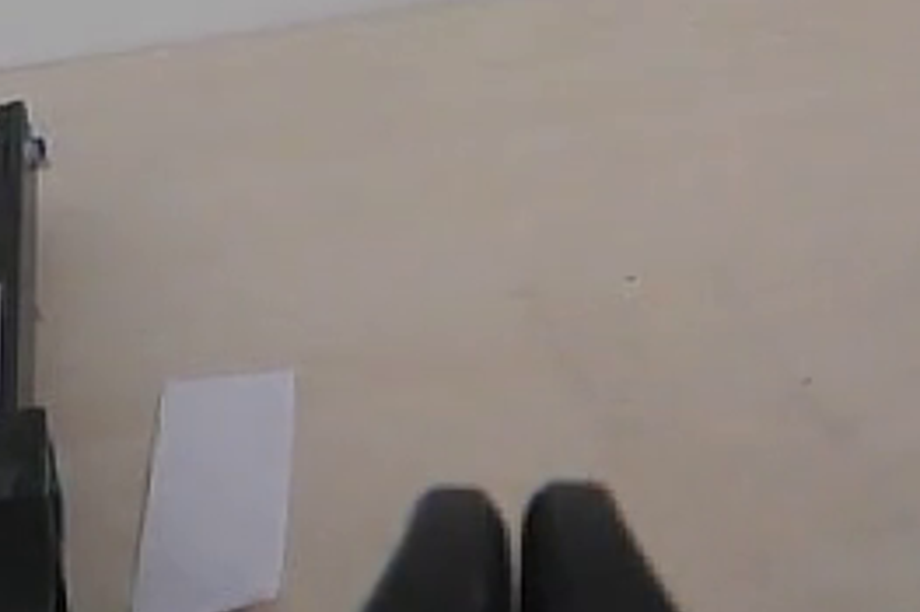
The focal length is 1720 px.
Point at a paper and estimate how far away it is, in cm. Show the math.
Location: (218, 508)
Edge pixels: (150, 496), (285, 516)
Apparent span = sqrt((285 - 150)^2 + (516 - 496)^2) = 136 px
Physical span: about 3.7 cm
Depth = focal length * physical span / apparent span = 1720 * 3.7 / 136 = 46.8 cm
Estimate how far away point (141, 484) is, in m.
0.45
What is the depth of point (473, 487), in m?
0.44
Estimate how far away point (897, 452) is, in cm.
44.6
